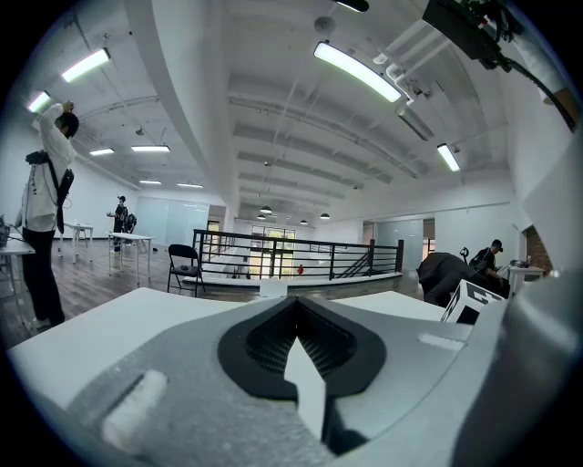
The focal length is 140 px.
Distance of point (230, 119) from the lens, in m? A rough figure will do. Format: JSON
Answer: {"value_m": 2.4}
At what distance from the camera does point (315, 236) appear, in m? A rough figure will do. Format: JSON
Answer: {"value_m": 6.4}
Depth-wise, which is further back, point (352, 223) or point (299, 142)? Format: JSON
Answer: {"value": "point (352, 223)"}
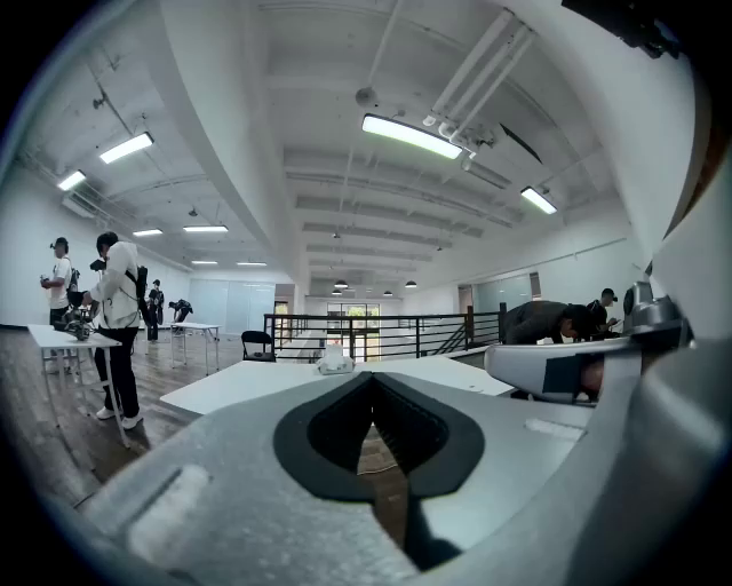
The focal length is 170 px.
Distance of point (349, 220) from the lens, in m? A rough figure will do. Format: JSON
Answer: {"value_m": 4.6}
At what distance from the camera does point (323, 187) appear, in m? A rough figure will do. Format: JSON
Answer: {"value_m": 3.2}
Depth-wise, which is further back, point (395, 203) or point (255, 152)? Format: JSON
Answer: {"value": "point (395, 203)"}
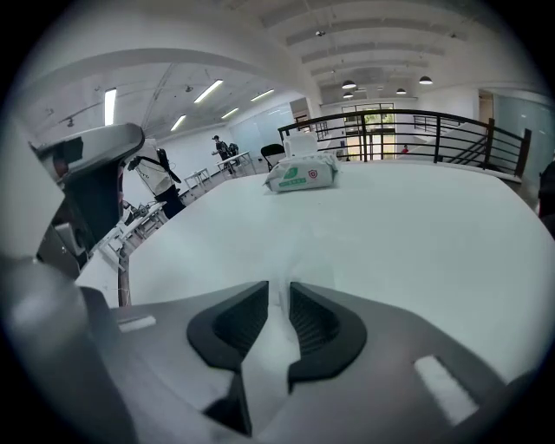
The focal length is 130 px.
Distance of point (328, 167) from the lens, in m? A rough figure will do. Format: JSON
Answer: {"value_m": 0.3}
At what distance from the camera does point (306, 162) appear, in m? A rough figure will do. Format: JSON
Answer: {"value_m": 0.3}
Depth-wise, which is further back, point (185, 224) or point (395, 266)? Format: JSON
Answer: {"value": "point (185, 224)"}
